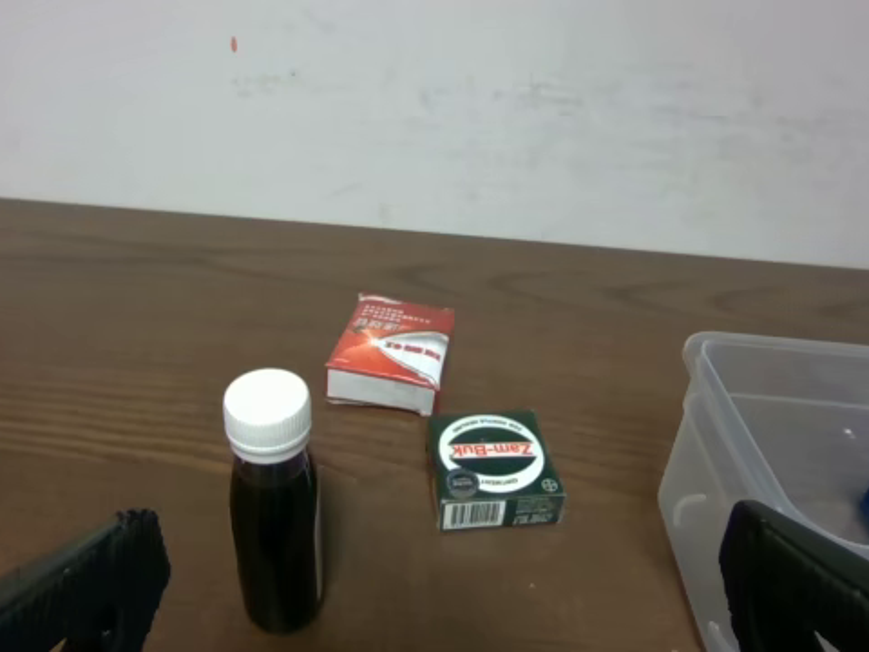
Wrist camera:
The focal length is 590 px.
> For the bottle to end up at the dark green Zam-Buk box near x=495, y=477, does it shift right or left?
right
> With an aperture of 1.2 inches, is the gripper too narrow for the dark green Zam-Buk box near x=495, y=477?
Yes.
